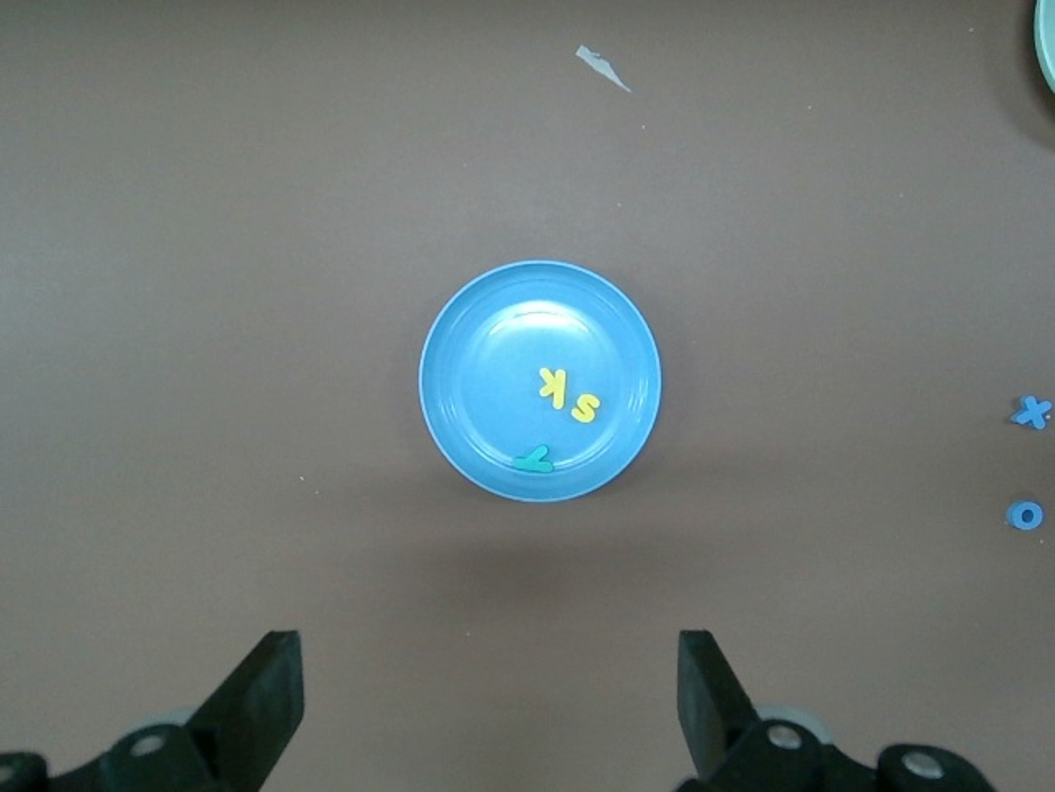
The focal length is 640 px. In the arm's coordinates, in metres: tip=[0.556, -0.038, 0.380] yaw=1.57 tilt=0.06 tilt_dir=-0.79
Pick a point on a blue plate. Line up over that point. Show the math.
Blue plate: at (478, 330)
Going straight down, the gripper lands at: (540, 417)
Gap right in the picture ≈ -0.050 m
Gap up in the picture ≈ 0.074 m
Picture right, in the arm's axes = (cos(yaw), sin(yaw)) = (cos(1.57), sin(1.57)) = (0.001, 1.000)
Picture up, in the arm's axes = (-sin(yaw), cos(yaw)) = (-1.000, 0.001)
Move = gap right × picture right + gap up × picture up = -0.050 × (0.001, 1.000) + 0.074 × (-1.000, 0.001) = (-0.074, -0.050) m
Goal = tip + move = (0.556, -0.038) + (-0.074, -0.050) = (0.482, -0.088) m
Distance to move = √((-0.074)² + (-0.050)²) = 0.089 m
Lined up before the move (within 0.02 m)? 0.089 ≥ 0.02, so no
